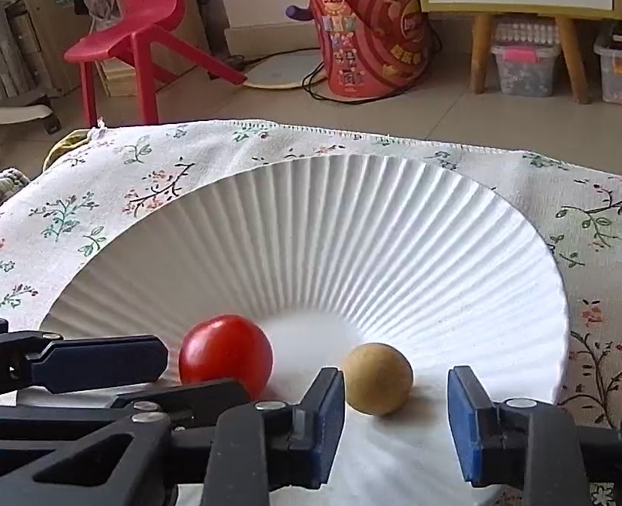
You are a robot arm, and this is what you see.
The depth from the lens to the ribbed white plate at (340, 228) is 0.255 m.
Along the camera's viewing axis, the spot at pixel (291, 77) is 1.353 m out.
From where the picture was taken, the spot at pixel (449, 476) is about 0.140 m away.
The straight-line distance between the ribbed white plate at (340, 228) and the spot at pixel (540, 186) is 0.113 m.
